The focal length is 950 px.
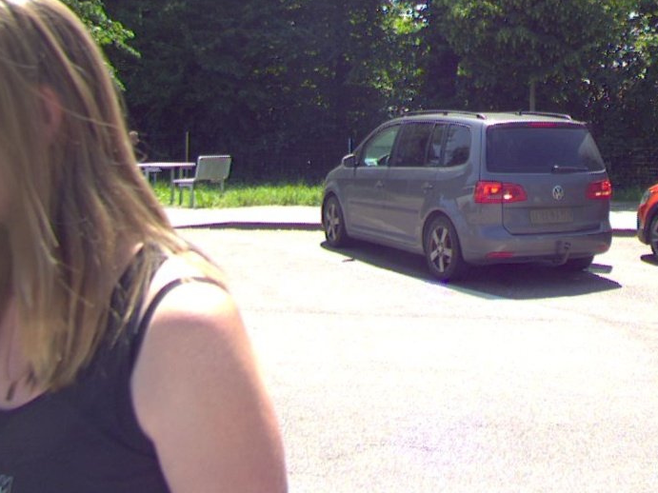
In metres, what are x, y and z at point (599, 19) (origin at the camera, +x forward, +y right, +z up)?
(16.94, 5.11, 4.05)

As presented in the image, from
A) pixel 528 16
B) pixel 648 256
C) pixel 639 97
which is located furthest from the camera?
pixel 639 97

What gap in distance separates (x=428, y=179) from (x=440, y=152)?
286mm

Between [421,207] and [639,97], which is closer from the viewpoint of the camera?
[421,207]

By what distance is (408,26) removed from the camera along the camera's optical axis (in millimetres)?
30295

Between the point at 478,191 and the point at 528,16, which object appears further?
the point at 528,16

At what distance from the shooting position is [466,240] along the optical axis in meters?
8.82

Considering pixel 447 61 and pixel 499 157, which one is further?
pixel 447 61

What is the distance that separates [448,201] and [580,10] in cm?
958

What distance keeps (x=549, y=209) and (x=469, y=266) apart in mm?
922

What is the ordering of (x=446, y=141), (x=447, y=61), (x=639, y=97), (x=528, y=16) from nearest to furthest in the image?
1. (x=446, y=141)
2. (x=528, y=16)
3. (x=639, y=97)
4. (x=447, y=61)

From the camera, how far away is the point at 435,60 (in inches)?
1022

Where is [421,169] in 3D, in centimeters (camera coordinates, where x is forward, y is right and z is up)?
(957, 98, 74)

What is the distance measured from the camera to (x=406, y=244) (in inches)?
395

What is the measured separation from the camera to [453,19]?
60.8ft

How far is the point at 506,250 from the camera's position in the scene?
8.64 metres

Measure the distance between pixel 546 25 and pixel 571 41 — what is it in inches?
68.3

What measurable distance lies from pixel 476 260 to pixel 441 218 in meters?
0.58

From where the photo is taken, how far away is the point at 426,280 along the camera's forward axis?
9.09 metres

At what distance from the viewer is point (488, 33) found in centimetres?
1765

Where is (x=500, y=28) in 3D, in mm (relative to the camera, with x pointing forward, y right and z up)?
(17496, 3336, 3987)

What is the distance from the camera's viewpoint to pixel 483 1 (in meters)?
17.7

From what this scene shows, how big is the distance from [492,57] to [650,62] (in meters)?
8.99
